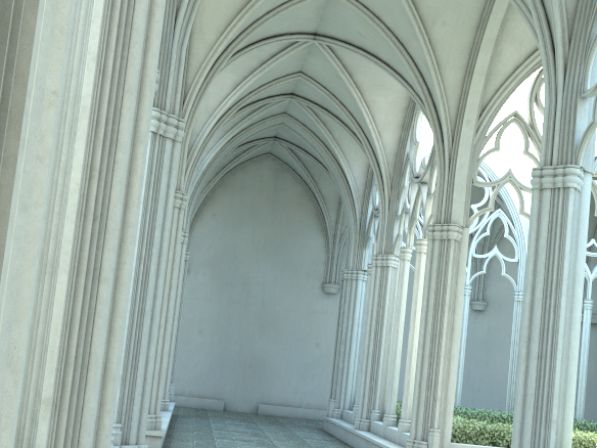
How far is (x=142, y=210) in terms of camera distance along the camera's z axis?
939 cm

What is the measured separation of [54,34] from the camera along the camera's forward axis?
3.46m

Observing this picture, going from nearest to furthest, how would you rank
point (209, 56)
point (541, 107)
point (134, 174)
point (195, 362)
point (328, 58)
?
point (134, 174) < point (209, 56) < point (541, 107) < point (328, 58) < point (195, 362)

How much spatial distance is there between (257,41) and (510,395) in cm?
1206

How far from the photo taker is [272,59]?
17960 millimetres

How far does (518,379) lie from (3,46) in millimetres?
9022

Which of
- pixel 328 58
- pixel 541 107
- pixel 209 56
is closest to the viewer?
pixel 209 56

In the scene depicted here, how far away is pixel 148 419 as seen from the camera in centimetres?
1362

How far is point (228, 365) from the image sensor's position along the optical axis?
87.2 feet

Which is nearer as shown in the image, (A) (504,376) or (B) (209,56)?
(B) (209,56)

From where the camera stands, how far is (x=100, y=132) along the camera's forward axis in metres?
4.88

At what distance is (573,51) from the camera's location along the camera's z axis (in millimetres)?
10270

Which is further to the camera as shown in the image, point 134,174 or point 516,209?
point 516,209

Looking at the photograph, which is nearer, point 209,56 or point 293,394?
point 209,56

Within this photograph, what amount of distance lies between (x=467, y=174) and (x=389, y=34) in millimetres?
2656

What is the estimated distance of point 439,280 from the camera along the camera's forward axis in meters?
14.5

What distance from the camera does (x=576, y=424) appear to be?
22161 millimetres

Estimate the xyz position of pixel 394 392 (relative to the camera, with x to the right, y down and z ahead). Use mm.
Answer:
(1837, 3230, 17245)

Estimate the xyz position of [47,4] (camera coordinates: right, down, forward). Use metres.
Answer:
(-0.93, -0.81, 3.43)

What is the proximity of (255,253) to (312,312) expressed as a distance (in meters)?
2.47

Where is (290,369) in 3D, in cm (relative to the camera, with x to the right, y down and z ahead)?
(-23, 433, 2678)

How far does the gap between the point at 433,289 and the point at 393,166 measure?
5.29m

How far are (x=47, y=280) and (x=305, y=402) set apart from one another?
74.0 feet
